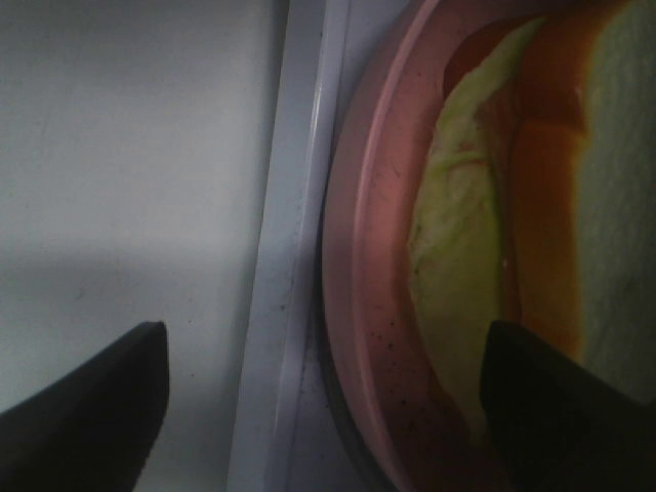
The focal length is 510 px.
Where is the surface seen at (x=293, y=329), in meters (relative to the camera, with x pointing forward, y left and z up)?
(0.158, 0.011, -0.032)

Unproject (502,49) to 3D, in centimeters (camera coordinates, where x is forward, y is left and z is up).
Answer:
(15.4, -5.2, 5.3)

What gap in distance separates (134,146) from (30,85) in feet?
0.114

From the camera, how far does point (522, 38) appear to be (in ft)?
0.501

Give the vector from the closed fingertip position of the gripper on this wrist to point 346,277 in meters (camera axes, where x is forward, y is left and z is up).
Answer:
(0.004, -0.004, 0.019)

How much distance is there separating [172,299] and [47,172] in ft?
0.196

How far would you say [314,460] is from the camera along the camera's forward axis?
169 mm

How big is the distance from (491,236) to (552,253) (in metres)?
0.019

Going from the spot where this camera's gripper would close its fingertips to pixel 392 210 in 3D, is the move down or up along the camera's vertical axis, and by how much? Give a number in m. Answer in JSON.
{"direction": "up", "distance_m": 0.036}

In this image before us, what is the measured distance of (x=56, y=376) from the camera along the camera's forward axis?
6.74 inches

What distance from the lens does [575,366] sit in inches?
3.79

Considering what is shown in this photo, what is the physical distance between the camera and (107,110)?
17.3 cm

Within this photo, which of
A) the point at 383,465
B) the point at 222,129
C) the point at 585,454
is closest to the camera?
the point at 585,454

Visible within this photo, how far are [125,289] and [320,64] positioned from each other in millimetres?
102

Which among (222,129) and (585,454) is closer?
(585,454)

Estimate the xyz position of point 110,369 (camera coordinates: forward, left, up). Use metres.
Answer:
(0.092, 0.039, -0.025)

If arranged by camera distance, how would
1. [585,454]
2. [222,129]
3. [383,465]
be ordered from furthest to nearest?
[222,129]
[383,465]
[585,454]

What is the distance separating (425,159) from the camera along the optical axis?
15.6 centimetres

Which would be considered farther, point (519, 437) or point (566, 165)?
point (566, 165)

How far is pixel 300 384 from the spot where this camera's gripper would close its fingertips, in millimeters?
47

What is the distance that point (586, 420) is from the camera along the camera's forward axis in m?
0.080

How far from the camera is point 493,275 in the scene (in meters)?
0.158

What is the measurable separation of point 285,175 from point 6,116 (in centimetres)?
8.7

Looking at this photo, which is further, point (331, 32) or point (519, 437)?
point (331, 32)

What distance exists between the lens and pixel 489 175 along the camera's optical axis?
0.508 ft

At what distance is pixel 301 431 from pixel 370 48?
0.413 ft

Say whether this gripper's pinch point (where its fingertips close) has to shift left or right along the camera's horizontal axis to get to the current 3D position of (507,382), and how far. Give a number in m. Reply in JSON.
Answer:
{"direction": "right", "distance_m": 0.037}
